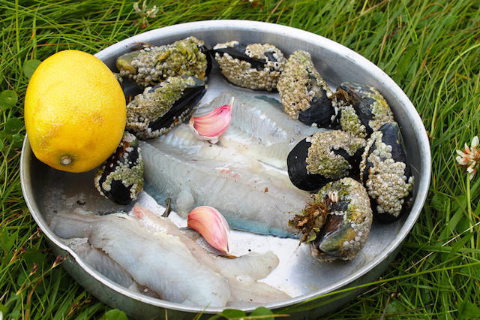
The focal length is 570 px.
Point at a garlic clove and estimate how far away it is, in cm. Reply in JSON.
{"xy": [211, 227], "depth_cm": 35.4}
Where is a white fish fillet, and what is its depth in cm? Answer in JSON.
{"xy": [148, 257], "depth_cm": 32.6}
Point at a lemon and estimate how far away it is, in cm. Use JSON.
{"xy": [74, 112], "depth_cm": 31.4}
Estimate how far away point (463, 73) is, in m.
0.436
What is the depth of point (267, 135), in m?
0.397
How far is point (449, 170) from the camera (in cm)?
38.0
